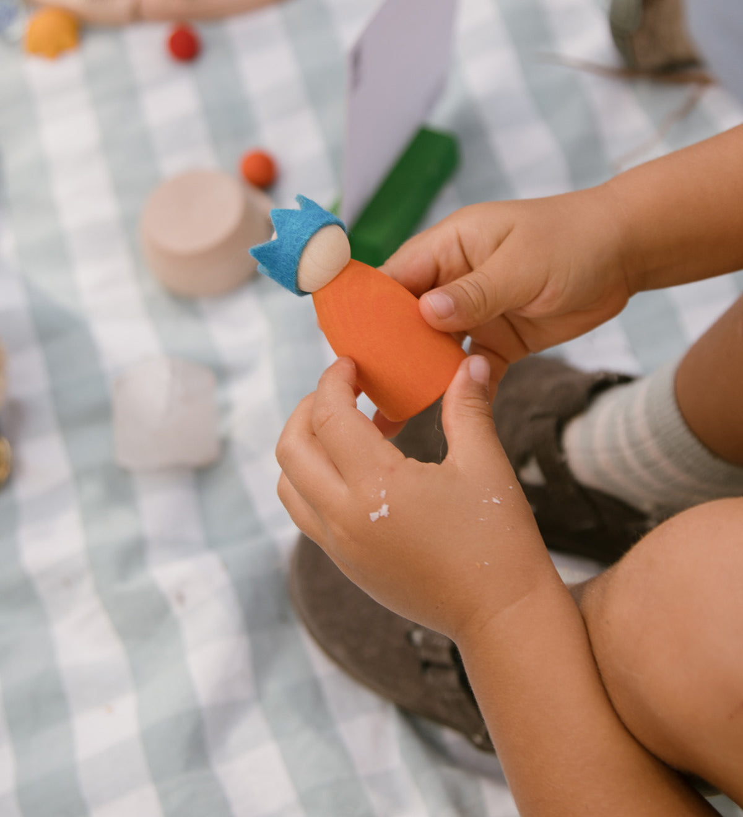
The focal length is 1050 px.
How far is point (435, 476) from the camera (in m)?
0.264
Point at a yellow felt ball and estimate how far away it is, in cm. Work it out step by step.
Location: (51, 32)
Edge pixels: (25, 46), (77, 18)
Apparent size = √((77 - 25)² + (46 - 18)²) = 59 px
Actual size ≈ 2.6 cm
Distance from the camera = focal length × actual size / apparent size = 1050 × 2.6 / 59 = 46.3 cm
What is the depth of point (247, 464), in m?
0.410
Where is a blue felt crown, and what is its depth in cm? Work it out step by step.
Location: (291, 241)
Edge pixels: (269, 277), (314, 203)
Apparent size = √((314 - 269)² + (277 - 203)²) = 87 px
Actual size ≈ 2.2 cm
Distance from the camera = focal length × actual size / apparent size = 1050 × 2.2 / 87 = 26.6 cm
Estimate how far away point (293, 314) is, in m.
0.433
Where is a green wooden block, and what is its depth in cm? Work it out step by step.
Location: (404, 196)
Edge pixels: (358, 260), (448, 134)
Apparent size = √((448 - 358)² + (260 - 134)²) = 155 px
Actual size ≈ 6.5 cm
Distance from the camera = focal length × actual size / apparent size = 1050 × 6.5 / 155 = 44.0 cm
